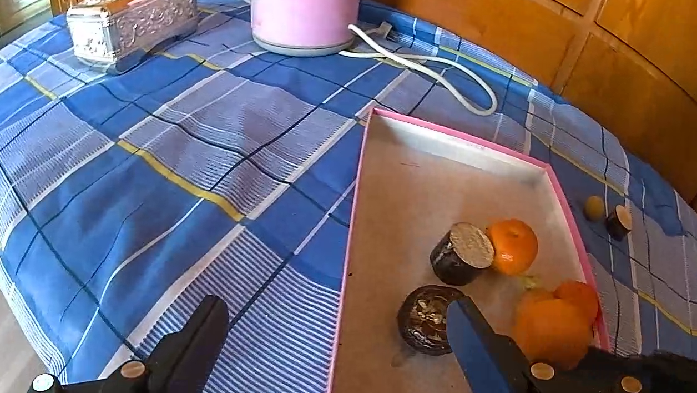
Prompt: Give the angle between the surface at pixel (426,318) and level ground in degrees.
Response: 15°

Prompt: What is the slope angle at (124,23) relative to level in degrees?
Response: 86°

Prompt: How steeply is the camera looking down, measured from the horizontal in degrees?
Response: 46°

